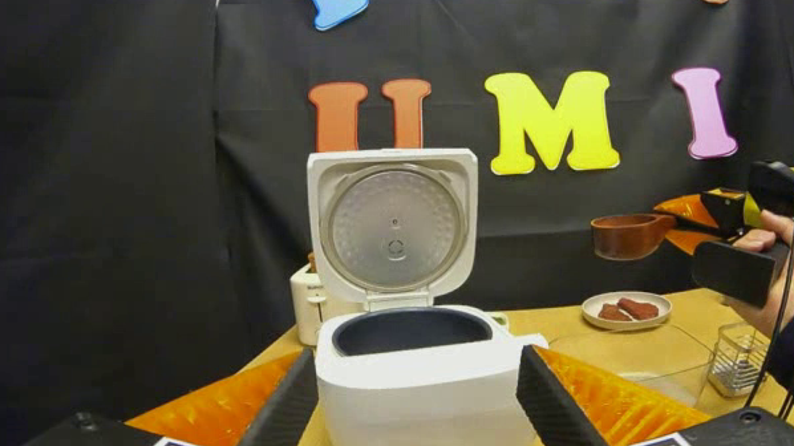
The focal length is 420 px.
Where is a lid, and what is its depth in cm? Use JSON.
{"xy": [393, 198], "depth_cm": 54.1}
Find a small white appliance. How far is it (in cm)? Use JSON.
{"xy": [416, 360], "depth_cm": 32.0}
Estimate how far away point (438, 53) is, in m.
1.014
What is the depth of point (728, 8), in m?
0.918
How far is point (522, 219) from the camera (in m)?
0.975
